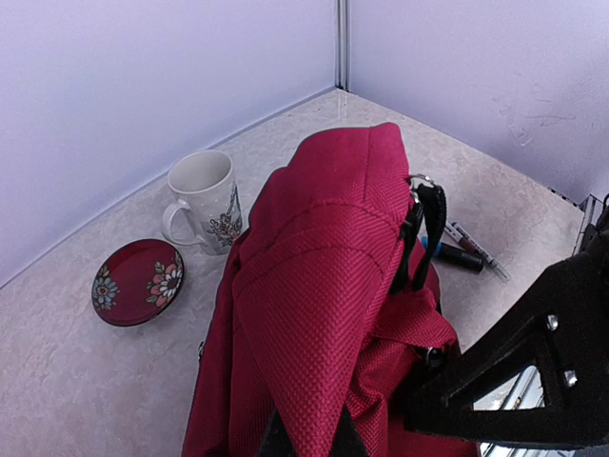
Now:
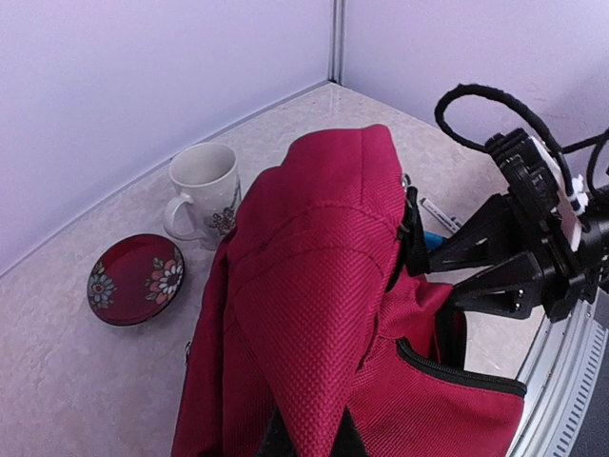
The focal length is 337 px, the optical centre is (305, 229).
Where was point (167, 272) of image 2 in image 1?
[168, 276]
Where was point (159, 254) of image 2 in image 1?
[161, 259]
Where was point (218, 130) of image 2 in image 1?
[224, 138]
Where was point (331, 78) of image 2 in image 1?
[338, 84]
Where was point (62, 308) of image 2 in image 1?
[68, 309]
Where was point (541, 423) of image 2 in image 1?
hidden
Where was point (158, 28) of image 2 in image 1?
[161, 39]
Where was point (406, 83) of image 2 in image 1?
[412, 87]
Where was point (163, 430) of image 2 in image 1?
[156, 427]
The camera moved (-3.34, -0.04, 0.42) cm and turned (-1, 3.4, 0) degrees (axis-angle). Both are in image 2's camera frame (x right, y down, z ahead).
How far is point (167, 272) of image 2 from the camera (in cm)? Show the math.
Match in image 1: (168, 276)
Lens distortion: too large to triangulate
Estimated depth ~ 45.4 cm
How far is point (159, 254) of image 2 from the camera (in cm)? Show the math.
Match in image 1: (161, 259)
Lens distortion: too large to triangulate
Estimated depth ~ 47.3 cm
